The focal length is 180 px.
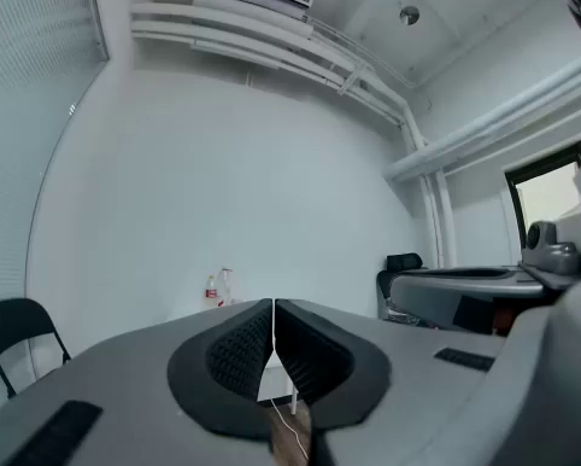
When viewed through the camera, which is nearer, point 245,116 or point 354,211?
point 245,116

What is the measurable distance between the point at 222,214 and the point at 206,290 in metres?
0.490

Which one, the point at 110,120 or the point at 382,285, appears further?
the point at 382,285

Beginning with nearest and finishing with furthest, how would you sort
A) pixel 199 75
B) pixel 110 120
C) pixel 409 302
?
pixel 409 302, pixel 110 120, pixel 199 75

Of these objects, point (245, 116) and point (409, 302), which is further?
point (245, 116)

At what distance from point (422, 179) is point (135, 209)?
105.19 inches

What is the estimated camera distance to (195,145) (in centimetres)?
110.5

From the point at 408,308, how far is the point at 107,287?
4.330 ft

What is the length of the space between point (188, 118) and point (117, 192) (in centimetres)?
75.8

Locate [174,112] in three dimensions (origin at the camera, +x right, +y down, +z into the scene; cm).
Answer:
(-89.0, -91.4, 105.1)

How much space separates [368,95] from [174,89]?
194.5cm

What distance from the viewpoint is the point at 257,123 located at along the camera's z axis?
1354 millimetres

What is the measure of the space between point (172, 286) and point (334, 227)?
1262mm

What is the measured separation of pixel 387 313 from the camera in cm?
150.3

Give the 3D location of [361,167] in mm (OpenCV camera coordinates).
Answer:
(769, -688, 1827)

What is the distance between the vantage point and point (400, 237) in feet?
6.388

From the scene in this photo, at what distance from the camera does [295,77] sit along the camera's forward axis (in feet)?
5.498

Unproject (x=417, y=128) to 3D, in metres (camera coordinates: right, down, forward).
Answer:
(1.432, -1.092, 1.613)

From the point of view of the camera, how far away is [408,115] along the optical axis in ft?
5.470

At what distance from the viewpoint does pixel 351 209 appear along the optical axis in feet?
5.404

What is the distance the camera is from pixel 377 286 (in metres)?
1.668

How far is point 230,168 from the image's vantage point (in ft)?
3.944

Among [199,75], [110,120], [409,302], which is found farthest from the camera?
[199,75]
